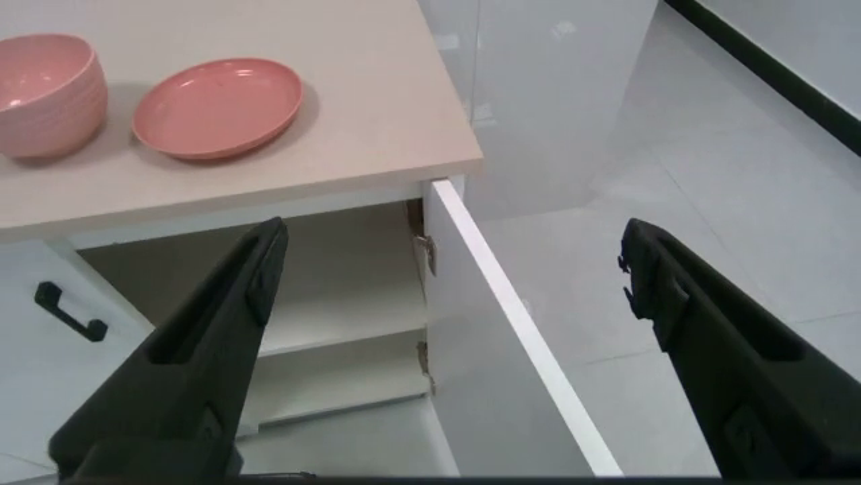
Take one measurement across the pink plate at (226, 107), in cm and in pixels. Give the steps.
Physical size ≈ 16.6 cm
Opposite edges: (133, 121), (301, 97)
Size in pixels = sqrt((301 - 133)^2 + (121 - 97)^2) = 170 px
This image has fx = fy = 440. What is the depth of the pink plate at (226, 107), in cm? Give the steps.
Distance = focal length * physical size / size in pixels = 440 * 16.6 / 170 = 43.0 cm
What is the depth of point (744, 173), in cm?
144.6
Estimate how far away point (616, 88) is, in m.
1.118
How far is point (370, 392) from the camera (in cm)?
91.7
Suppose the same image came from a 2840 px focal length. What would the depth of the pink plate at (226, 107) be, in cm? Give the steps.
Distance = focal length * physical size / size in pixels = 2840 * 16.6 / 170 = 277.3 cm
